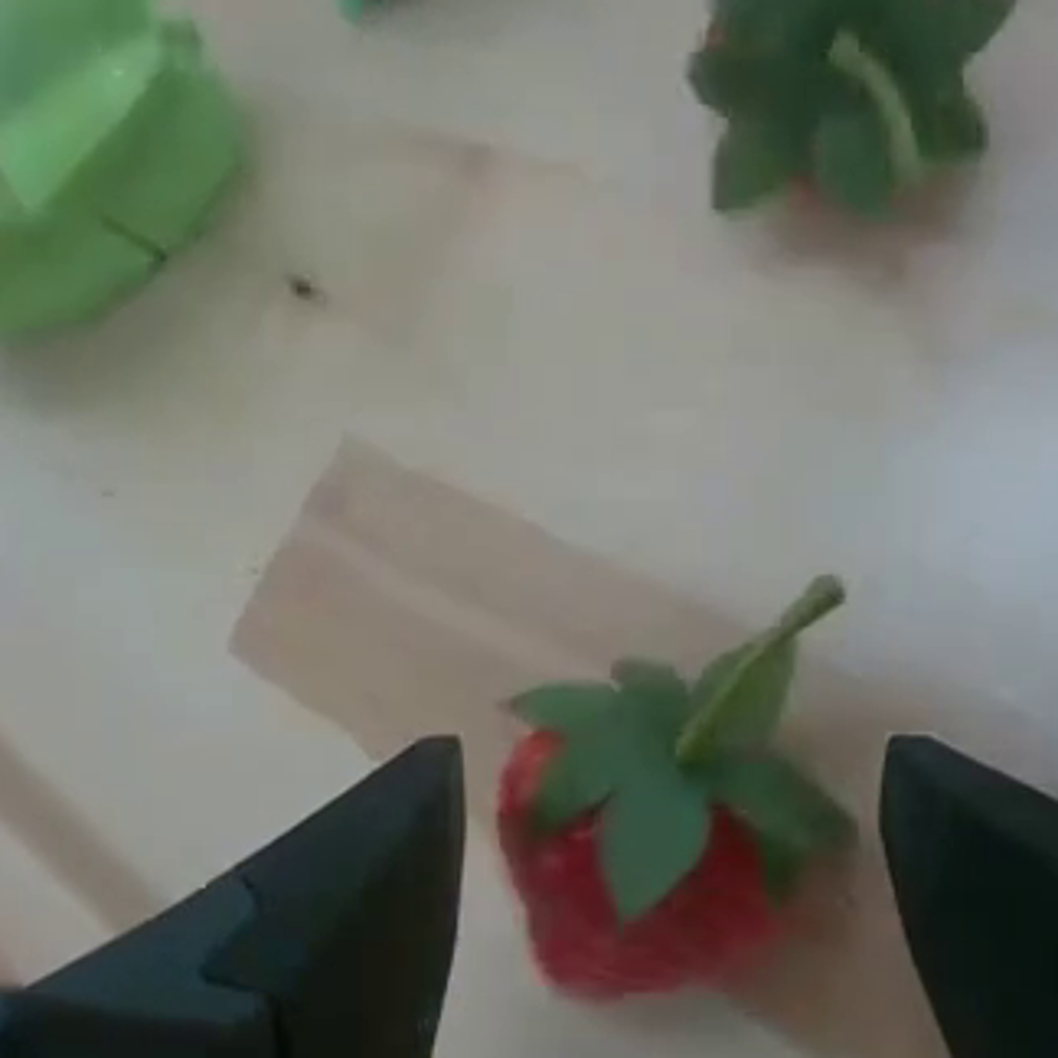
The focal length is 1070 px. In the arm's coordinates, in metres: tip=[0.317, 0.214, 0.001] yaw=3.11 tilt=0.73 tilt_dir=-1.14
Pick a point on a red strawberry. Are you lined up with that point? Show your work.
Red strawberry: pixel (654, 857)
Spot straight below the gripper: (680, 775)
Offset right in the image ≈ 0.002 m
Offset up in the image ≈ -0.008 m
Image right, in the arm's axes = (cos(yaw), sin(yaw)) = (cos(3.11), sin(3.11)) = (-1.000, 0.032)
Image up, in the arm's axes = (-sin(yaw), cos(yaw)) = (-0.032, -1.000)
Move = offset right × image right + offset up × image up = 0.002 × (-1.000, 0.032) + (-0.008) × (-0.032, -1.000) = (-0.002, 0.008) m
Target = tip + move = (0.317, 0.214) + (-0.002, 0.008) = (0.315, 0.222) m
Distance to move = √((-0.002)² + 0.008²) = 0.008 m
Lined up (within 0.02 m)? 0.008 < 0.02, so yes
